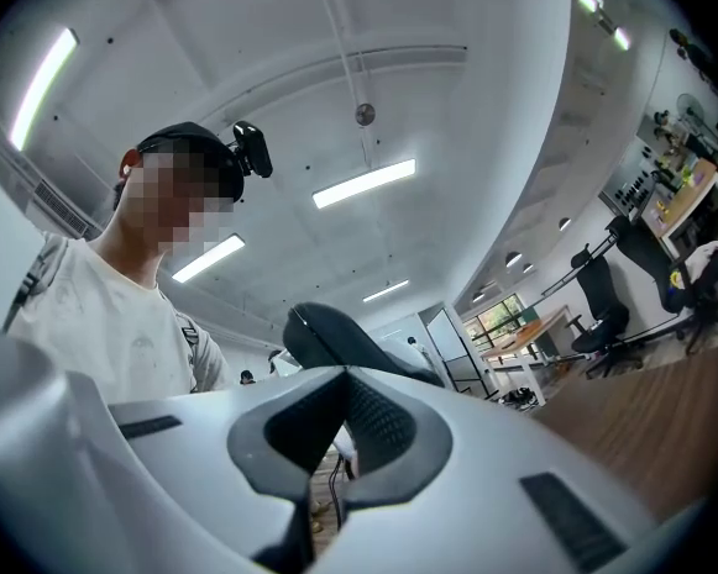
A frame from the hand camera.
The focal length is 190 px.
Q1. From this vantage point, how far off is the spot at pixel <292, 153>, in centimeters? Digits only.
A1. 192

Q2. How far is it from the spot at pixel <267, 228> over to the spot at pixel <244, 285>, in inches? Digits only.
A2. 70

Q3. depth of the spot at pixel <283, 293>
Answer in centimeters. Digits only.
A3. 459

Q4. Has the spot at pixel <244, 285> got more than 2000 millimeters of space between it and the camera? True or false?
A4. true

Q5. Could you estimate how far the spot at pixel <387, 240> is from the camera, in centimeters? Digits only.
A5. 414

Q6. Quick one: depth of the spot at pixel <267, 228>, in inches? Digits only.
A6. 111

